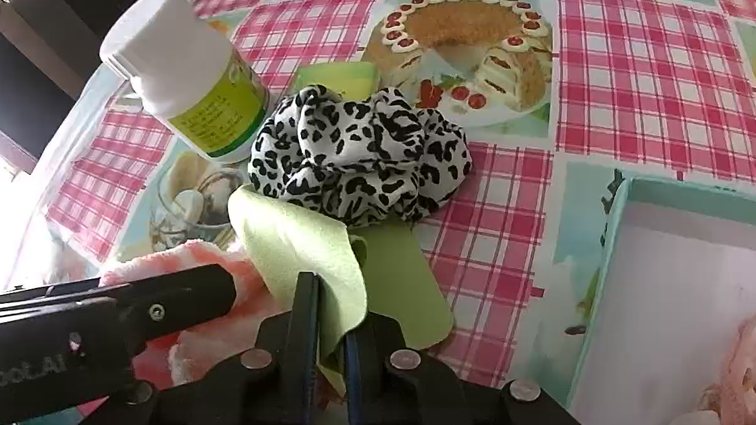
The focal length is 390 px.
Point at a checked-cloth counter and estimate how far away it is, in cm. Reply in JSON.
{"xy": [645, 64], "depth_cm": 13.9}
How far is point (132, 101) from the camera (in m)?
0.322
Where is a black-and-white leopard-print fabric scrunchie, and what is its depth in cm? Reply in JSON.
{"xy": [355, 153], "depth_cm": 13.2}
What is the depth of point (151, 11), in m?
0.153
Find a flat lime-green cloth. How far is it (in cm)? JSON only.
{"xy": [311, 247], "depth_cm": 11.5}
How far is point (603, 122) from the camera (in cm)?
13.9
